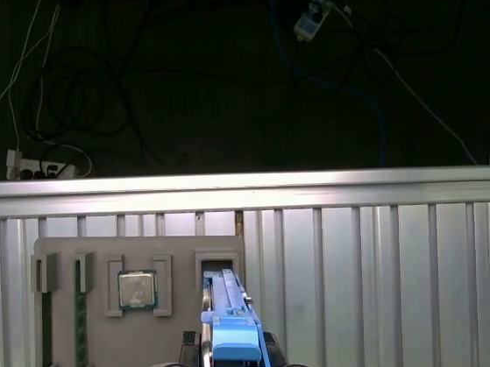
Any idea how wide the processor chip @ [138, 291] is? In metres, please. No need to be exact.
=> approximately 0.03 metres
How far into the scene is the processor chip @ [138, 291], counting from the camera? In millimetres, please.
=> approximately 329 millimetres
